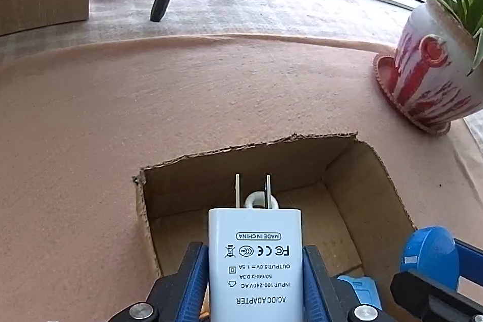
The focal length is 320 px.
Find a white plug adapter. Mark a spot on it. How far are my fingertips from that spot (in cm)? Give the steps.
Where the fingertips would meet: at (251, 250), depth ~ 13.1 cm
White plug adapter: at (256, 248), depth ~ 10.5 cm
Ahead = object depth - fingertip depth = 10.5 - 13.1 = -2.6 cm
Right of the fingertips ~ 0.2 cm
Down from the fingertips ~ -0.7 cm
Straight-line distance = sqrt(ahead**2 + right**2 + down**2) = sqrt((-2.6)**2 + 0.2**2 + (-0.7)**2) = 2.7 cm
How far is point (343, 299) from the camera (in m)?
0.085
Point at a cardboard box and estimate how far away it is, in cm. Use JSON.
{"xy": [332, 177], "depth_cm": 26.0}
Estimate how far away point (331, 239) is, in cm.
24.6
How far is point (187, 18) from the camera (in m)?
0.346
